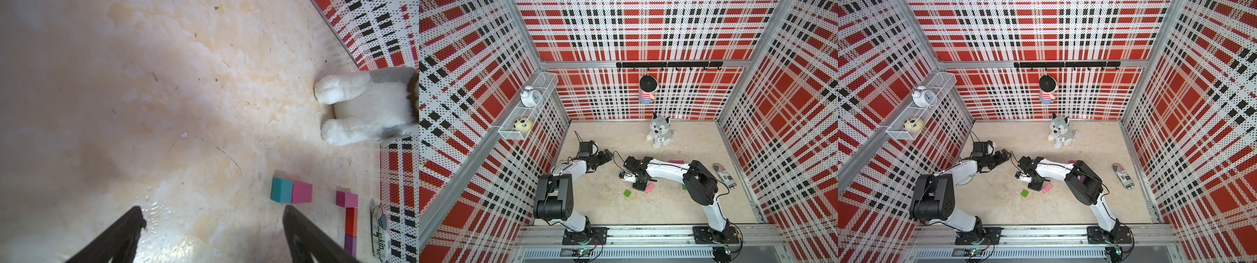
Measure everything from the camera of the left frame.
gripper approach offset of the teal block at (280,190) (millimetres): 85
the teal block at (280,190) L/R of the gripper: right
